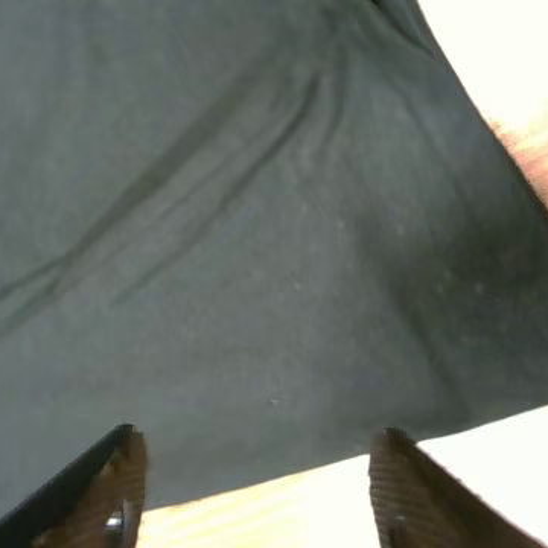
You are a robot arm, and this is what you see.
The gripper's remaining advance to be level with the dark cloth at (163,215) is 0.152 m.
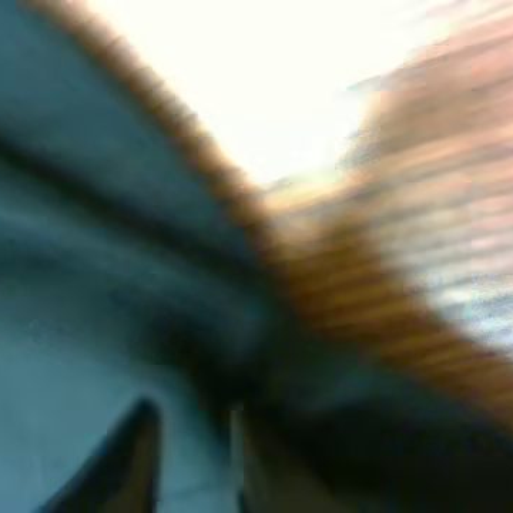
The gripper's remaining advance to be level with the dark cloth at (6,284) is 0.060 m.
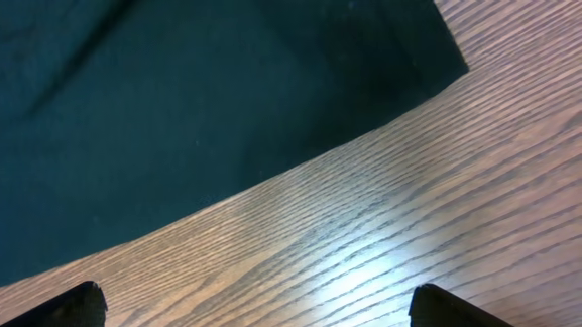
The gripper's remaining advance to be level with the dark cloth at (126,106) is 0.136 m.
